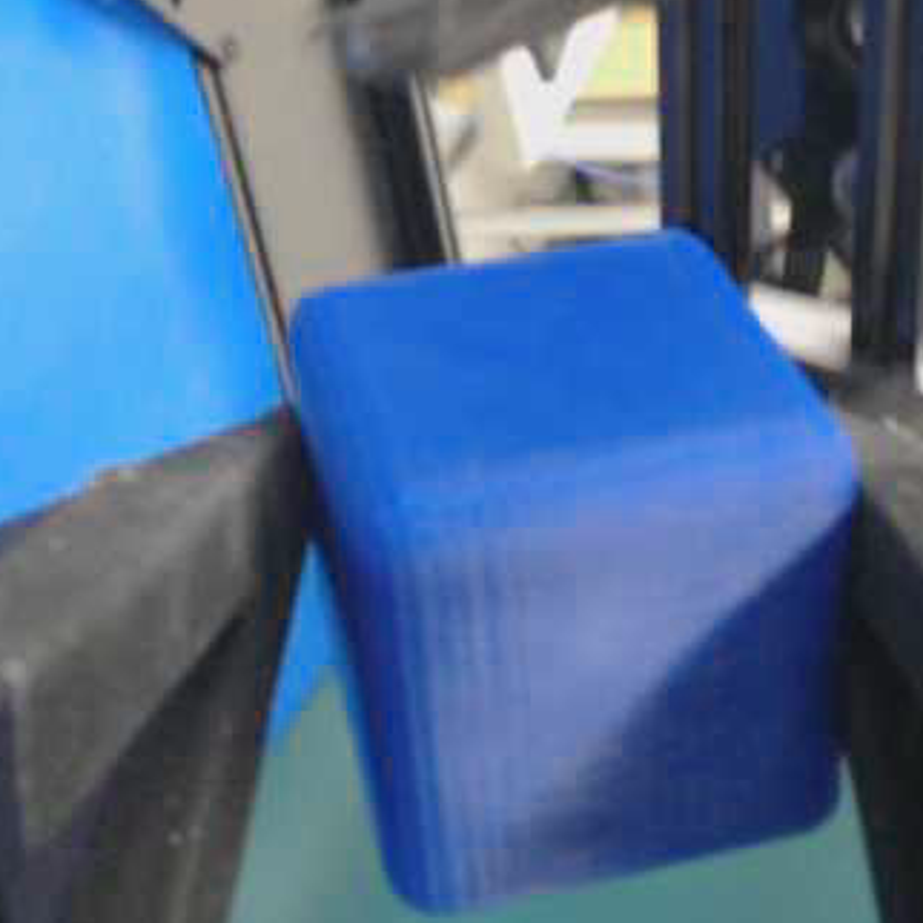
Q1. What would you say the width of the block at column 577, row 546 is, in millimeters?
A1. A gripper closing on the block at column 577, row 546 needs an opening of about 38 mm.

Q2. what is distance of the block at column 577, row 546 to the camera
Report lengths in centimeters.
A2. In camera coordinates, the block at column 577, row 546 has a depth of 13.2 cm.

